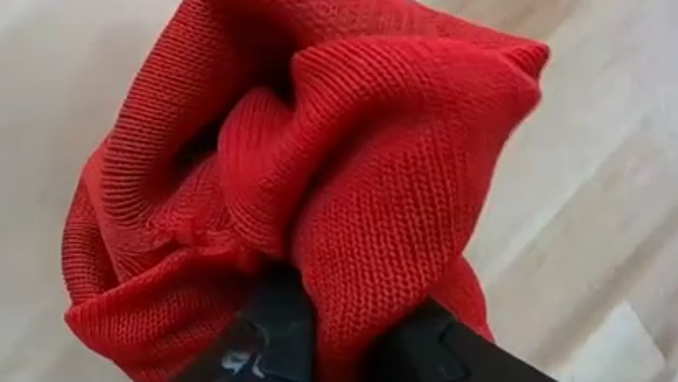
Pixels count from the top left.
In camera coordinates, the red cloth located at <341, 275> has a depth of 3.0 inches.
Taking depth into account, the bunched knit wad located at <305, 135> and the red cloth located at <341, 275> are 0.8 inches apart.
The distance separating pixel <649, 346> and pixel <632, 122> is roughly 3.2 inches.
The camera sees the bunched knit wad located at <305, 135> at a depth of 3.1 inches.
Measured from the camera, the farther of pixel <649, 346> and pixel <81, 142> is pixel <649, 346>.
